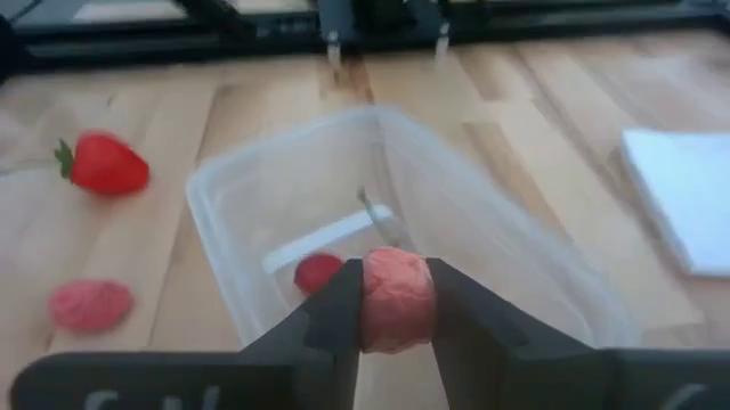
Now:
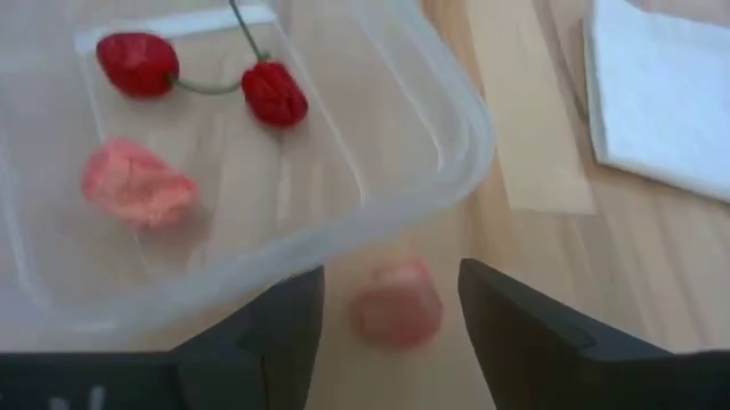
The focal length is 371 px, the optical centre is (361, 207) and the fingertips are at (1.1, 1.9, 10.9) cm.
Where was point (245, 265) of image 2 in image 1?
out of view
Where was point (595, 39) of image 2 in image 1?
[637, 165]
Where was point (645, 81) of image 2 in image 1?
[695, 194]
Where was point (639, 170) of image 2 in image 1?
[725, 274]
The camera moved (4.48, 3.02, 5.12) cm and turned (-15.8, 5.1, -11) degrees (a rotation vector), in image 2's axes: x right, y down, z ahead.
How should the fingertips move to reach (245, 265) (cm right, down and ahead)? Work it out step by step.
Same point in image 1: out of view, so can't triangulate
Depth by eye ≈ 12.1 cm
Right of the camera = (x − centre x) × depth ÷ focal length = (245 − 361) × 12.1 ÷ 371 = -3.8 cm
Down from the camera = (y − centre y) × depth ÷ focal length = (265 − 207) × 12.1 ÷ 371 = 1.9 cm
Offset = (right, down, depth) − fingertips = (-3.8, 1.9, 12.1) − (1.1, 1.9, 10.9) = (-4.9, 0.0, 1.2) cm
Would closing now pinch that exact spot? maybe
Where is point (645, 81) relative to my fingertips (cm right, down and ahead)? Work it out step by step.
Same point in image 1: (695, 194)
Lens distortion: small
With the camera's turn undone = (695, 194) rotated by (15.8, -5.1, 11) degrees = (653, 153)
Shift in y = 153 − 81 = 72 px
Pixels from centre = 153 − 207 = -54 px
Depth = (focal length × move down − pixels from centre × move ahead) ÷ shift = (371 × 3.02 − (-54) × 5.12) ÷ 72 = (1120.42 − (-276.48)) ÷ 72 = 1396.9 ÷ 72 = 19.4 cm
Right of the camera ≈ 15.0 cm
Down from the camera ≈ -6.7 cm
Offset = (right, down, depth) − fingertips = (15.0, -6.7, 19.4) − (1.1, 1.9, 10.9) = (13.9, -8.6, 8.5) cm
Would closing now pinch that exact spot? no
